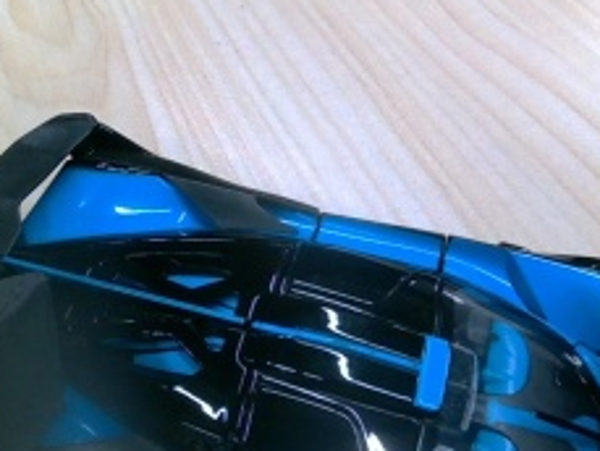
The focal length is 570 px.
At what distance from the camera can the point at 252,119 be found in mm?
158

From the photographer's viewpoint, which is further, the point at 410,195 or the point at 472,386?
the point at 410,195

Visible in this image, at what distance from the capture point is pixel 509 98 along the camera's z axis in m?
0.161

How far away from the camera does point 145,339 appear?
3.62 inches

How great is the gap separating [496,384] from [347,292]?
0.029 metres

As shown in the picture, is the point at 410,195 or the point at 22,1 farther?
the point at 22,1

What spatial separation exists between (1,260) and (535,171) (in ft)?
0.409

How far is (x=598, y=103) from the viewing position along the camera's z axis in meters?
0.160

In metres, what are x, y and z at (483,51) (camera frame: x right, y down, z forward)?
(0.054, -0.051, 0.172)

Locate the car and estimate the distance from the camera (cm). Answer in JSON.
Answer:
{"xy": [318, 389], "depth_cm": 8.5}

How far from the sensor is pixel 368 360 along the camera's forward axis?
8.6 centimetres

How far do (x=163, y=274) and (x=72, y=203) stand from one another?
0.025 meters

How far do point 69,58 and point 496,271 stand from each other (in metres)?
0.139

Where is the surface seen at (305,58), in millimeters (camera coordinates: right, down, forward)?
(1, -49, 171)

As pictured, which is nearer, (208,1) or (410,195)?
(410,195)

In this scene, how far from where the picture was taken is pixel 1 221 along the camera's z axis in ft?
0.341

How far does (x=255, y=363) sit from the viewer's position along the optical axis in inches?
3.42

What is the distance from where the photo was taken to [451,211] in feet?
0.464
